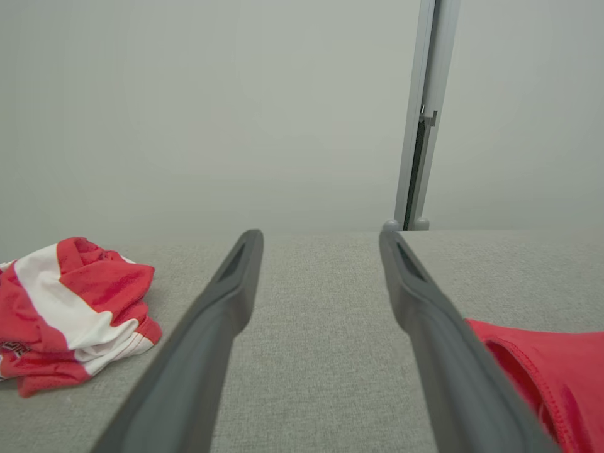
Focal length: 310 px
the depth at the spot at pixel (251, 212)?
76.8 centimeters

Identify the one closer to the camera: the spot at pixel (183, 266) or the spot at pixel (380, 340).
the spot at pixel (380, 340)

I need to know: is the spot at pixel (119, 286) nearer the camera than the spot at pixel (428, 111) is?
yes

Find out if the spot at pixel (313, 265) is farther than 91 centimeters from the camera
no

How far off is the spot at pixel (343, 301) from whoever took this picture?
30.1 centimeters

Give the 3D distance separating the spot at pixel (343, 301) and the spot at pixel (251, 212).
50.7 centimeters

If I drew a straight line from the spot at pixel (119, 286) to the spot at pixel (313, 265), how long would it be?
19.6 centimeters

